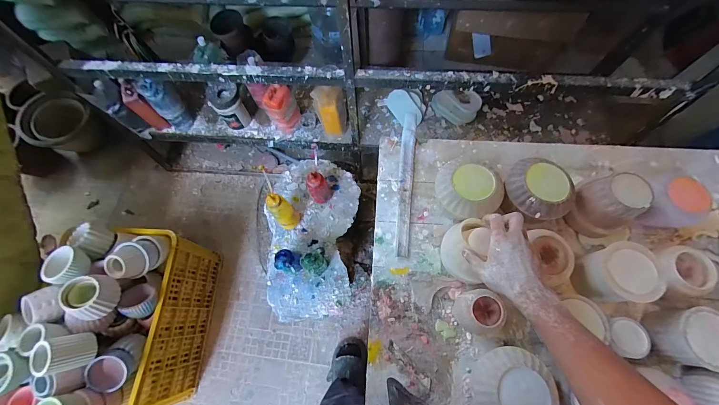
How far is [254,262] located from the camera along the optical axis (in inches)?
54.71

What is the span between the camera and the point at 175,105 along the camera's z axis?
1183mm

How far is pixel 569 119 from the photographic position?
1.206 m

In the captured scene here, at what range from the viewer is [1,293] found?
2.969 ft

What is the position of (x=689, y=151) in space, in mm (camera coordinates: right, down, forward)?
(755, -117, 702)

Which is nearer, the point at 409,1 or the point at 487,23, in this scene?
the point at 409,1

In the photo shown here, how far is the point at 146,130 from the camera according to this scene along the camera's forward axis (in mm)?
1260

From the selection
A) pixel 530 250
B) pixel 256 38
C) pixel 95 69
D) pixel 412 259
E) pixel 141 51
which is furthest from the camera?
pixel 256 38

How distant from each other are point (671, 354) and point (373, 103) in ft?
3.642

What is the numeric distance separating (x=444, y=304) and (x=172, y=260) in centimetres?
91.1

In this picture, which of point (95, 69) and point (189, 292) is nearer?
point (95, 69)

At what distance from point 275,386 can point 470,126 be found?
1.286 meters

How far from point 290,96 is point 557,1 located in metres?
1.081

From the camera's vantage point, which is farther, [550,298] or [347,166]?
[347,166]

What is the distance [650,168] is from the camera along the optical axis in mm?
684

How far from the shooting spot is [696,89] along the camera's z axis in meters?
0.843

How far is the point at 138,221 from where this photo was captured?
4.997 feet

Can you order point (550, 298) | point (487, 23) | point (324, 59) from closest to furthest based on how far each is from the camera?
point (550, 298)
point (487, 23)
point (324, 59)

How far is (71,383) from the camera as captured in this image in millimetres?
828

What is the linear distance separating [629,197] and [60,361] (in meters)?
1.343

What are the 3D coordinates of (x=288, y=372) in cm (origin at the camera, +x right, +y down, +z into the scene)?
(-28.1, 67.7, 122.3)

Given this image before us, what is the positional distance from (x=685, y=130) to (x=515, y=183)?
1382mm

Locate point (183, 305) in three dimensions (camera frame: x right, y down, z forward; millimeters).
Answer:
(-648, 380, 1131)
